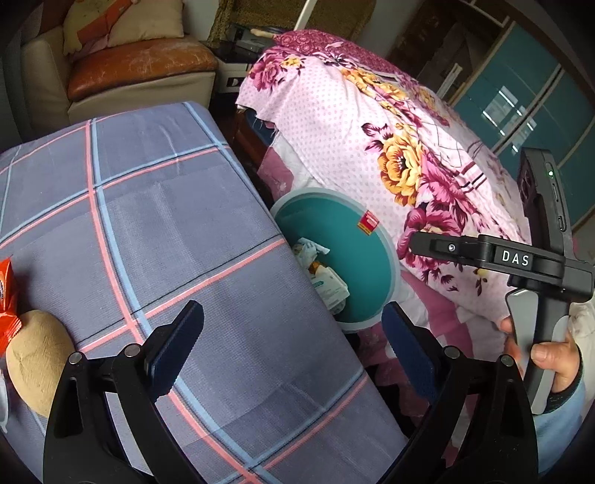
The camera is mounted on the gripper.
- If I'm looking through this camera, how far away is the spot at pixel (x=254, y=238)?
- 22.4 centimeters
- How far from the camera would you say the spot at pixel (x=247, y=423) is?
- 13.6 centimeters
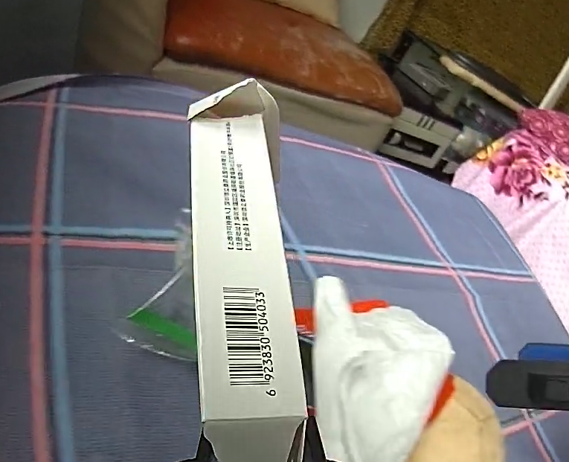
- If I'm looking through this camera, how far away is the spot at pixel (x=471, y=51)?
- 169.6 centimeters
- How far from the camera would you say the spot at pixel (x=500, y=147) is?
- 84.1 centimeters
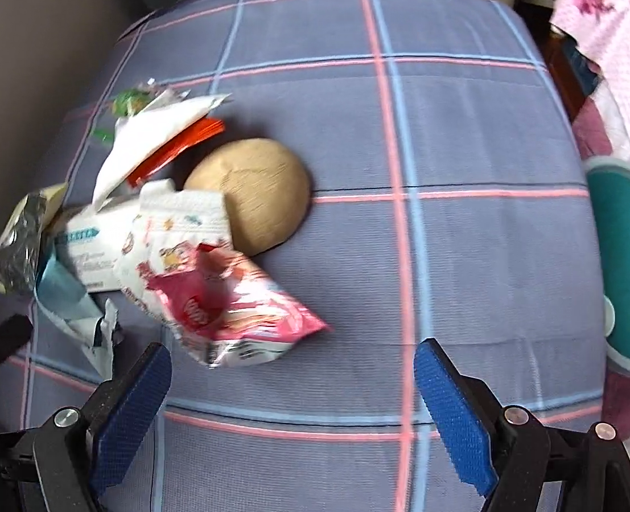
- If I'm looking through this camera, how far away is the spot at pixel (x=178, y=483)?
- 19.3 centimeters
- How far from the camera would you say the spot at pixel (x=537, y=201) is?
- 22.6 centimeters
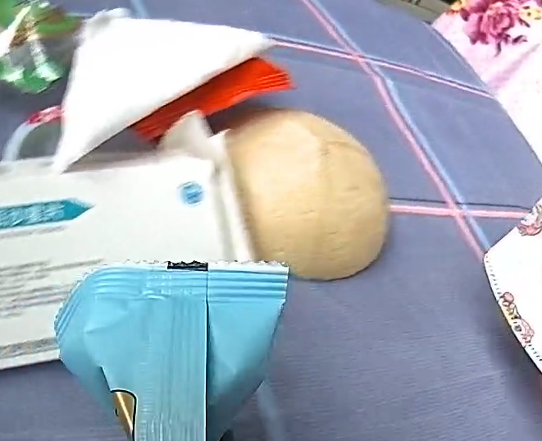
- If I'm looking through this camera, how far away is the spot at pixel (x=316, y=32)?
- 39.9 centimeters
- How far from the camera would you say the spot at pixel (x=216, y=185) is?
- 17.9 centimeters
